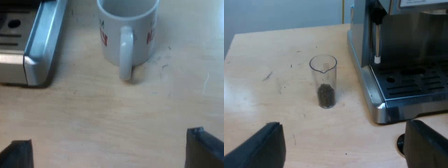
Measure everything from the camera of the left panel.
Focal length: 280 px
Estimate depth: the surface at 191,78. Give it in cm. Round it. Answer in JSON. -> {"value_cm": 42}
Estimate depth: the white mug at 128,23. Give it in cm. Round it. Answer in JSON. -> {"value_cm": 36}
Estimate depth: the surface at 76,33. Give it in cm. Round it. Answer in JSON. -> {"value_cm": 48}
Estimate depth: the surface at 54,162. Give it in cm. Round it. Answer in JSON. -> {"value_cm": 35}
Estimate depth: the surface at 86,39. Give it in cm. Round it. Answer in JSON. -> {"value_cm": 47}
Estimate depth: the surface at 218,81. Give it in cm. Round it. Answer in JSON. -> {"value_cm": 41}
